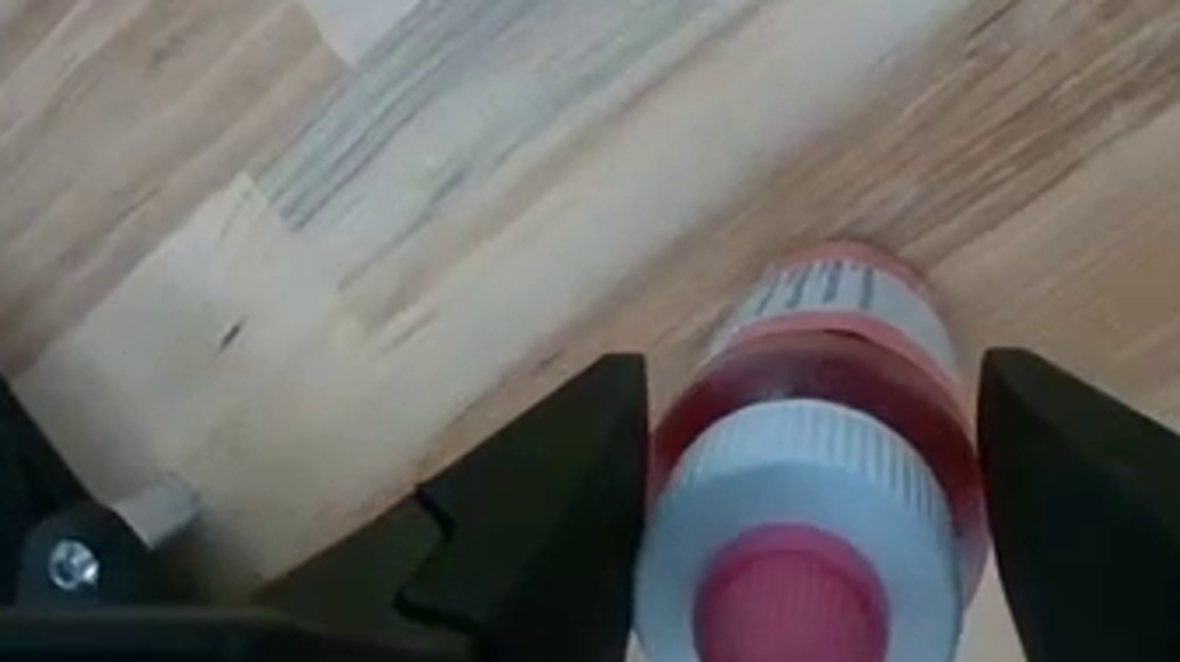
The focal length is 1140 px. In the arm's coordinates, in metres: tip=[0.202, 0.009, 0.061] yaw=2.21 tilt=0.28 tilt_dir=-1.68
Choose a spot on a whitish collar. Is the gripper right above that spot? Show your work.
Whitish collar: at (698, 509)
Where the gripper would land: (824, 409)
Error right in the image ~ -0.008 m
Error up in the image ~ -0.003 m
Image right, in the arm's axes = (cos(yaw), sin(yaw)) = (cos(2.21), sin(2.21)) = (-0.597, 0.803)
Image up, in the arm's axes = (-sin(yaw), cos(yaw)) = (-0.803, -0.597)
Move = error right * image right + error up * image up = -0.008 * (-0.597, 0.803) + (-0.003) * (-0.803, -0.597) = (0.007, -0.005) m
Goal = tip + move = (0.202, 0.009) + (0.007, -0.005) = (0.209, 0.004) m
Distance to move = sqrt(0.007**2 + (-0.005)**2) = 0.009 m
Lined up (within 0.02 m)? 0.009 < 0.02, so yes
